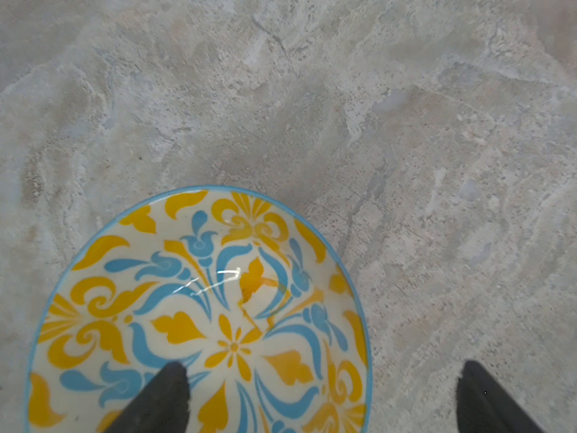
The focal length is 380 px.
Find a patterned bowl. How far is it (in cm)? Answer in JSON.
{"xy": [208, 280], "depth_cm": 18.6}
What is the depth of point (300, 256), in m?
0.158
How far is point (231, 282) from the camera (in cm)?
18.6
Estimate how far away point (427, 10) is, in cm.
22.3
